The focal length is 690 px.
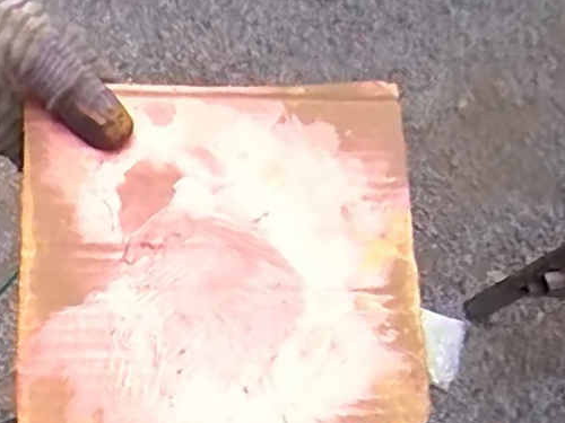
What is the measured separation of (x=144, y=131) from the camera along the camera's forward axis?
322mm

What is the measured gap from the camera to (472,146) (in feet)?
4.494

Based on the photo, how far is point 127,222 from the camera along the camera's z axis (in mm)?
306

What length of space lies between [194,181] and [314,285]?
73mm

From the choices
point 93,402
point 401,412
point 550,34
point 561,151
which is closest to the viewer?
point 93,402

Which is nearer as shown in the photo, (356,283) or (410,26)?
(356,283)

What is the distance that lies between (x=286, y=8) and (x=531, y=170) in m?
0.596

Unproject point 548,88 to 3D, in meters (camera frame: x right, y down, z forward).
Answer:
(0.565, -0.260, 1.579)

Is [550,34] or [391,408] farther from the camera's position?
[550,34]

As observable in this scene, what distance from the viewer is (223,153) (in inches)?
12.76

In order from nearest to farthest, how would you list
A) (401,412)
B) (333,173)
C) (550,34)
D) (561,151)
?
(401,412) < (333,173) < (561,151) < (550,34)

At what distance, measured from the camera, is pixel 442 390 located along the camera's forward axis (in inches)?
43.22

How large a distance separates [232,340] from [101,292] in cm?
6.1

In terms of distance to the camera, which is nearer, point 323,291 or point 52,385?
point 52,385

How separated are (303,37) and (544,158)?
53.7 cm

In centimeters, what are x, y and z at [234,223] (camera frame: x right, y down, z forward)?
(-2.2, 0.6, 31.5)

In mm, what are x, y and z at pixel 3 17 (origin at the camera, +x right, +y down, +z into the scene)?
(-118, -82, 290)

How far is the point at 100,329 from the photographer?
289 millimetres

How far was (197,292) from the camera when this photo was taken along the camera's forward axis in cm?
30.2

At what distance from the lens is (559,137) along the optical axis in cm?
144.5

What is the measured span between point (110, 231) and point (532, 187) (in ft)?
3.670

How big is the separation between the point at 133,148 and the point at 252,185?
58 mm

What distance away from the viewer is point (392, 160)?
0.343 metres
